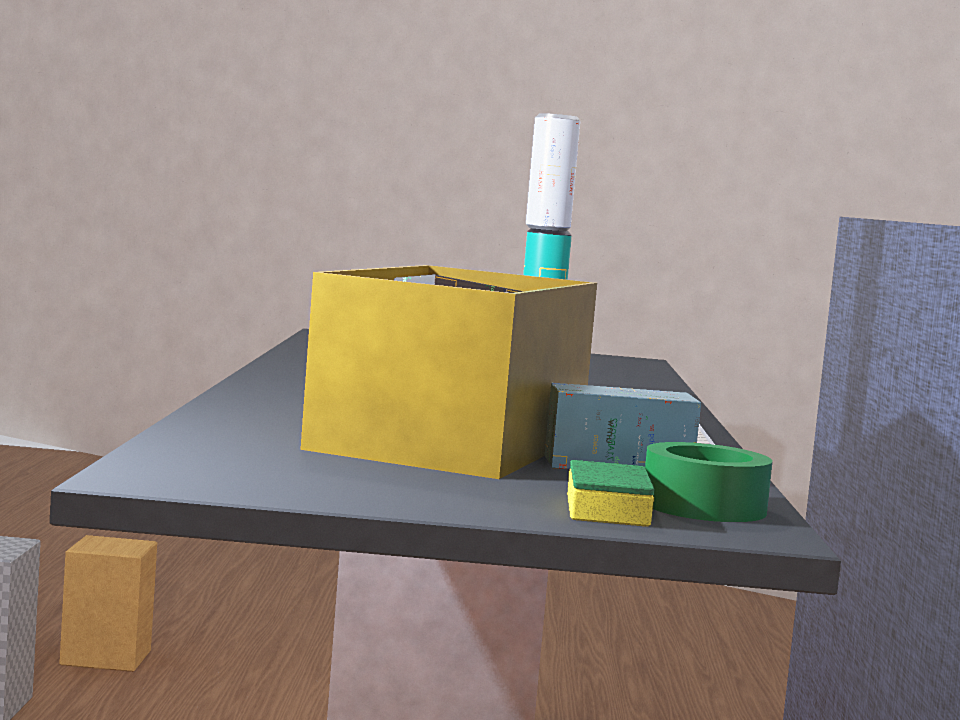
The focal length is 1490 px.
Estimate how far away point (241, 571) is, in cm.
442.2
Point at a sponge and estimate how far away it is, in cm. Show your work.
Location: (610, 493)
Edge pixels: (568, 489), (652, 497)
Size in the image = √((652 − 568)² + (497 − 489)²) = 84 px
True size ≈ 6.9 cm
Distance = focal length × true size ÷ size in the image = 1490 × 6.9 ÷ 84 = 122.4 cm
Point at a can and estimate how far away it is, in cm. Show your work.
Location: (553, 172)
Edge pixels: (547, 229), (558, 114)
Size in the image = √((558 − 547)² + (229 − 114)²) = 116 px
True size ≈ 13.4 cm
Distance = focal length × true size ÷ size in the image = 1490 × 13.4 ÷ 116 = 172.1 cm
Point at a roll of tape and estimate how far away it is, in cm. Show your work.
Location: (709, 481)
Edge pixels: (649, 475), (769, 488)
Size in the image = √((769 − 649)² + (488 − 475)²) = 121 px
True size ≈ 10.3 cm
Distance = focal length × true size ÷ size in the image = 1490 × 10.3 ÷ 121 = 126.8 cm
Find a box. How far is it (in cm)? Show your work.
Location: (615, 423)
Edge pixels: (547, 425), (697, 436)
Size in the image = √((697 − 547)² + (436 − 425)²) = 150 px
True size ≈ 14.5 cm
Distance = focal length × true size ÷ size in the image = 1490 × 14.5 ÷ 150 = 144.0 cm
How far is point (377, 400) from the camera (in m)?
1.389
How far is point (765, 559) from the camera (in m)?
1.158
